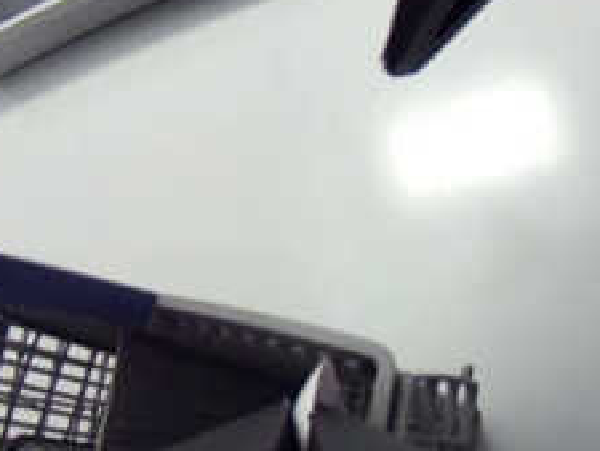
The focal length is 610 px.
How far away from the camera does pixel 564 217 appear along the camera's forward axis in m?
0.229

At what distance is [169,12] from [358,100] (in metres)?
0.177

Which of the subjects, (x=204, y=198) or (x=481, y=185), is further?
(x=204, y=198)

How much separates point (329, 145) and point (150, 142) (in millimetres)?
120

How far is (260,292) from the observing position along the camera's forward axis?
281mm

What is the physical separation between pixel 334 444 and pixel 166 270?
24.3cm

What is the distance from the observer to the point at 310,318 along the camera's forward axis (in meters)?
0.264

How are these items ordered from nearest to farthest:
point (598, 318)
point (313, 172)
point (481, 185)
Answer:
point (598, 318) < point (481, 185) < point (313, 172)

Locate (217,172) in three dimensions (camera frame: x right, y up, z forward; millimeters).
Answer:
(-44, 29, 319)

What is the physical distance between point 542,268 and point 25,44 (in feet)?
1.337

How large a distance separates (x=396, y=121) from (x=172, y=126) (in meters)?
0.139

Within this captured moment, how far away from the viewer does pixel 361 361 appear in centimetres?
12.5

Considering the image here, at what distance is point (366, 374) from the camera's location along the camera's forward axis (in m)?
0.130

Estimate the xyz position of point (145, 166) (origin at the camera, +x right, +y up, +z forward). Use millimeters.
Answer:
(-91, 35, 347)

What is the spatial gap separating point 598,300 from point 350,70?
16.7 cm

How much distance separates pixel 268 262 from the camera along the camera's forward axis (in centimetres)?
28.4

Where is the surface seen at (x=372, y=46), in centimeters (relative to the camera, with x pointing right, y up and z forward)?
(3.7, 9.3, 30.3)

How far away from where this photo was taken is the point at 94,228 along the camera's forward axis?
35.0 cm

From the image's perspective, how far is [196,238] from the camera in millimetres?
310

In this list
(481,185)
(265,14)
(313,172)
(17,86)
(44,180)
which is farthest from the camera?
(17,86)

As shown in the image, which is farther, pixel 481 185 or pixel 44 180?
pixel 44 180

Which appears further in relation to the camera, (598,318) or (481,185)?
(481,185)

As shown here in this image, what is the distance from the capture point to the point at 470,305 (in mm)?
234
